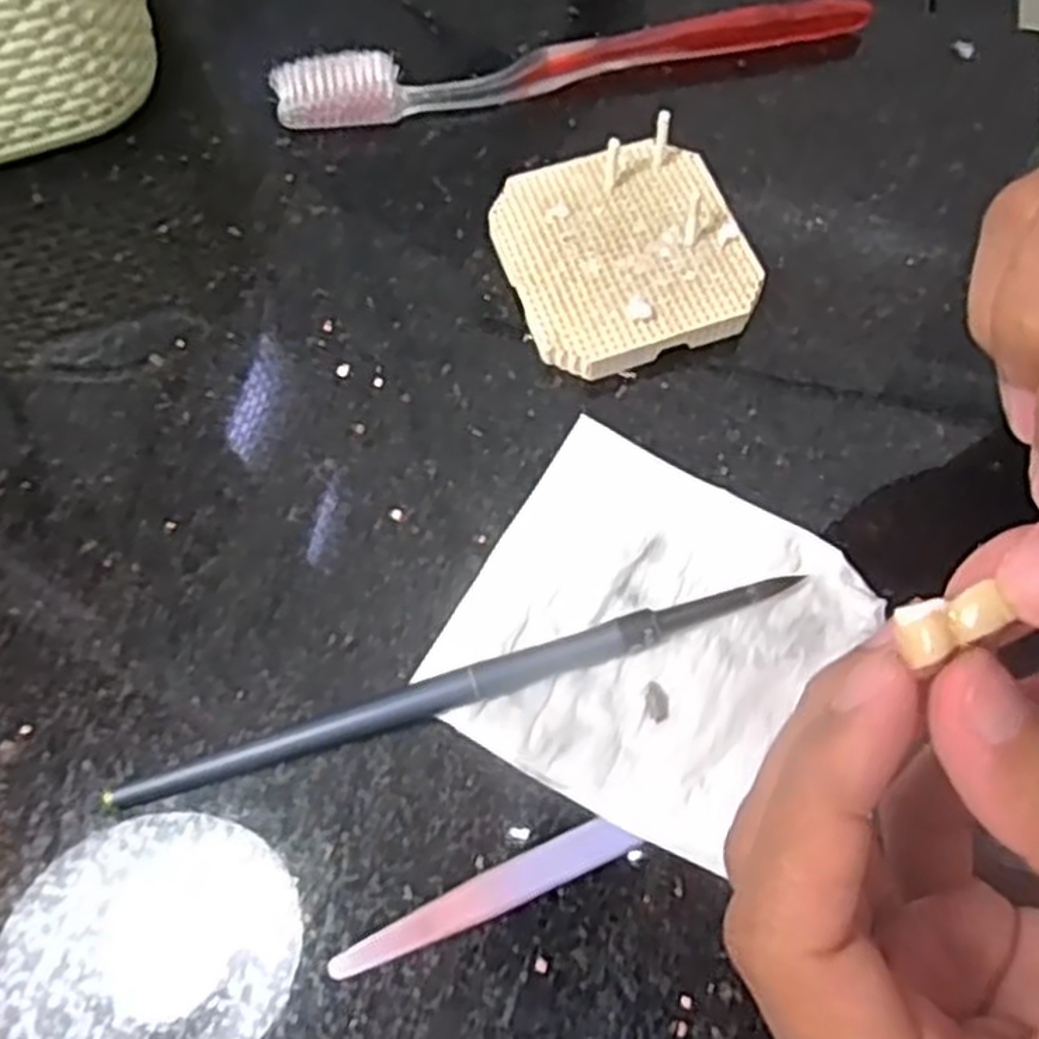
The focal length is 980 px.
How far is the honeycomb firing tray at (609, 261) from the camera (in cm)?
28.0
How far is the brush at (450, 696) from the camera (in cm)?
23.2
